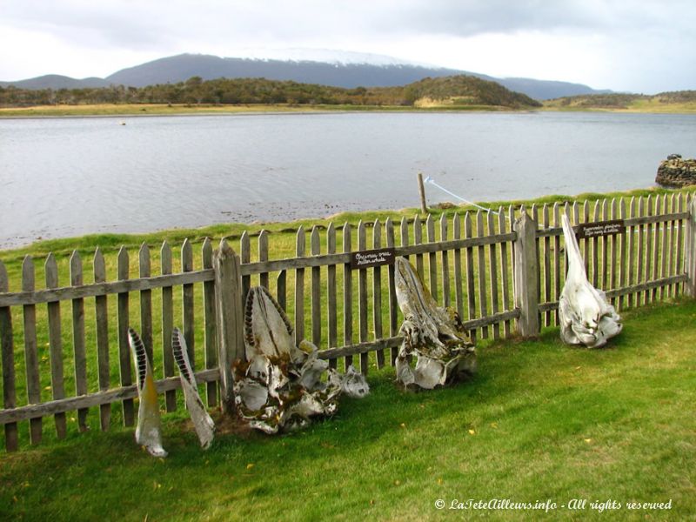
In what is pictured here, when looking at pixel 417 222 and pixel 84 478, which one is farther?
pixel 417 222

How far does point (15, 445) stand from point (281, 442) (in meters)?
2.36

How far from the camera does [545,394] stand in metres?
7.05

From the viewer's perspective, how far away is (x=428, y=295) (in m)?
7.62

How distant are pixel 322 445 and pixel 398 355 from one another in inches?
75.4

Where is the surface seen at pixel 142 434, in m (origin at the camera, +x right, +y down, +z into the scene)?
(-1.81, 1.53, 5.84)

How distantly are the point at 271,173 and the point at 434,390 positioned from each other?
4480 centimetres

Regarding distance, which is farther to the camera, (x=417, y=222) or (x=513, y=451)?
(x=417, y=222)

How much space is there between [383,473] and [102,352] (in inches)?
111

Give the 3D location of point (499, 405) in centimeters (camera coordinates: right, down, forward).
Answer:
(156, 149, 682)

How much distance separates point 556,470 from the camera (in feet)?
17.2

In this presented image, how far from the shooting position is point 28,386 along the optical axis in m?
5.94

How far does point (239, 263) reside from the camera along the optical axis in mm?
6551

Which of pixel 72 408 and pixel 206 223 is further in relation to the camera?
pixel 206 223

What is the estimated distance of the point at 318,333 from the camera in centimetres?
732

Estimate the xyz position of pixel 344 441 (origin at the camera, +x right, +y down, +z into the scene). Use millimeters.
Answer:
(-28, 1676, 6156)

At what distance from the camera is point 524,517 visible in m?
4.57

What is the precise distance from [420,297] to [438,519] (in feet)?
10.5

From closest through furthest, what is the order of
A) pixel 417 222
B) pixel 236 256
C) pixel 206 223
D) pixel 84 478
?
pixel 84 478
pixel 236 256
pixel 417 222
pixel 206 223

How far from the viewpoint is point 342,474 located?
5527mm

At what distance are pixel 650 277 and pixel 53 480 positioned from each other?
9.59m

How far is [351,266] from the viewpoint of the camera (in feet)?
24.6

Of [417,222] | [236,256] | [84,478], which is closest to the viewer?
[84,478]
